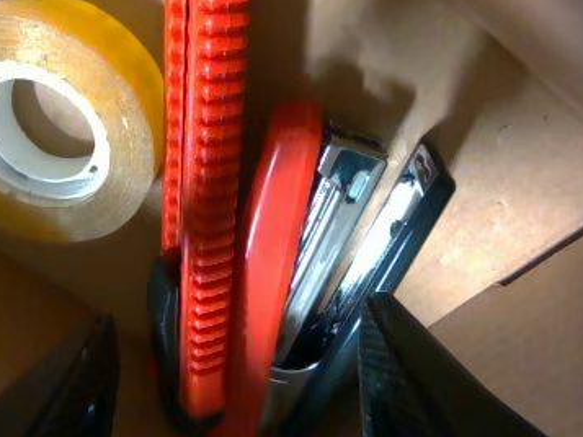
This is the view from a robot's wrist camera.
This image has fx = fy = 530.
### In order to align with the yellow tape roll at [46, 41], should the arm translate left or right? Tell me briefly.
The yellow tape roll at [46, 41]? left.

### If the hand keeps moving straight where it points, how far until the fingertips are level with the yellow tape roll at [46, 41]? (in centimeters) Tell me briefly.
Close to 3.5 cm.

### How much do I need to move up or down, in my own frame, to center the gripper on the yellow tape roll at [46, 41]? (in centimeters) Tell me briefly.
Looks like 4.8 cm up.

